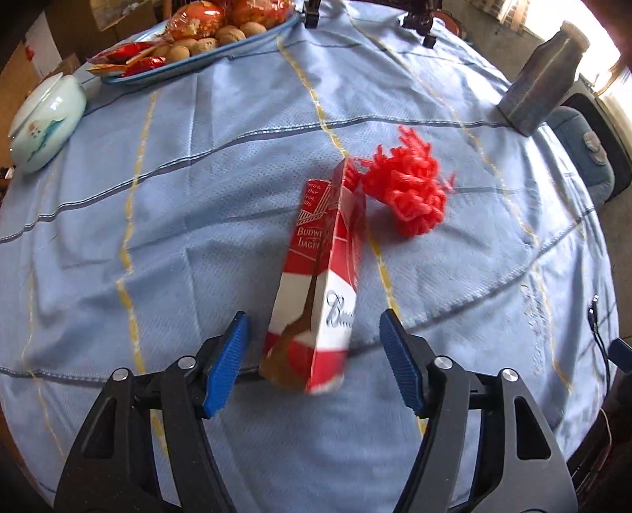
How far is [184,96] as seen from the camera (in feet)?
0.565

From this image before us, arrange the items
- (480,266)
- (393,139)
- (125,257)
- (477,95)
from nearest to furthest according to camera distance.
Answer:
(125,257), (480,266), (393,139), (477,95)

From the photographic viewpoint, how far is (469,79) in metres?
0.248

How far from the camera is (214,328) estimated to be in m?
0.118

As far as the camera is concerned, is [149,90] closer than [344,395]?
No

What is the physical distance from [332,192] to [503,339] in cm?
15.9

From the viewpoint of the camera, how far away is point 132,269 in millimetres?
120

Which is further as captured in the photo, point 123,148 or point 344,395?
point 123,148

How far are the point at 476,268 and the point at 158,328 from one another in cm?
20.8

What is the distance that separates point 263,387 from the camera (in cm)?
11.1

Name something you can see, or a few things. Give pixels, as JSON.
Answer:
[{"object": "grey carton", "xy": [541, 87]}, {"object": "pale lidded ceramic bowl", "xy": [47, 122]}]

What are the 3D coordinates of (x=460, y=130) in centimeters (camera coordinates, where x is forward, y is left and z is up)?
(19.2, -14.6, 12.5)

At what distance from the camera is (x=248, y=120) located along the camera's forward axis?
16.4 centimetres

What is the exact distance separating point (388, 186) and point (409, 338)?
7.5 cm

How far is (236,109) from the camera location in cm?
16.8

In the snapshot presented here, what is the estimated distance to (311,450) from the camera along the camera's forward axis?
0.330 feet

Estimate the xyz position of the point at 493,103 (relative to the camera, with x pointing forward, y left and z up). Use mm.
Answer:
(234, -260, 220)

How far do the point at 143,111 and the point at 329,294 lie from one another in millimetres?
250
